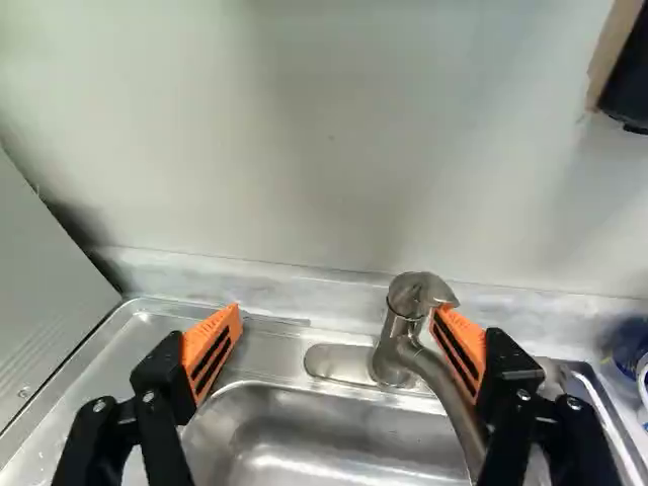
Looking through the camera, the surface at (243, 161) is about 30.5 cm away.
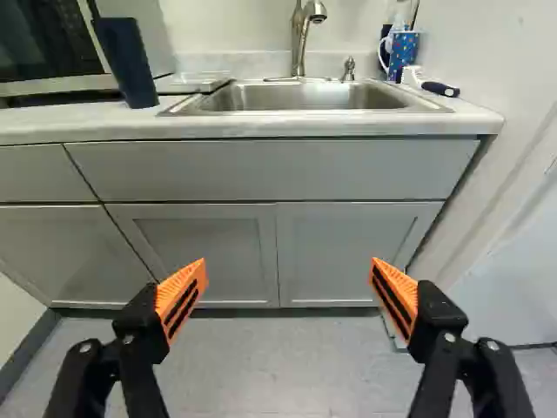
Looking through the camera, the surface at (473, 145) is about 45.3 cm away.
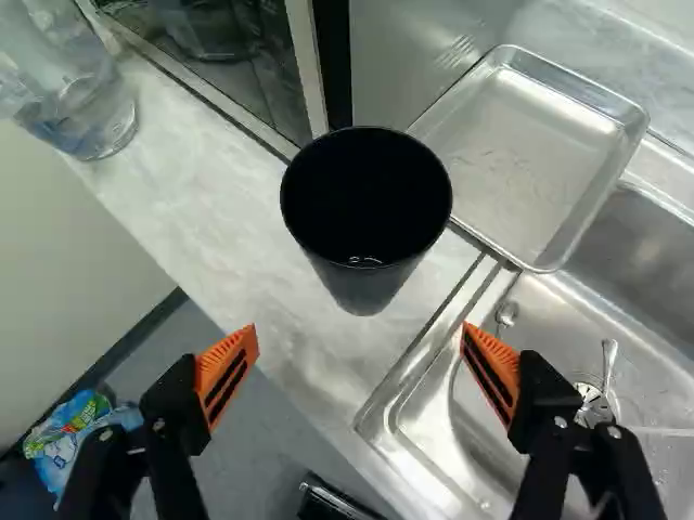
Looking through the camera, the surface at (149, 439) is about 9.7 cm away.
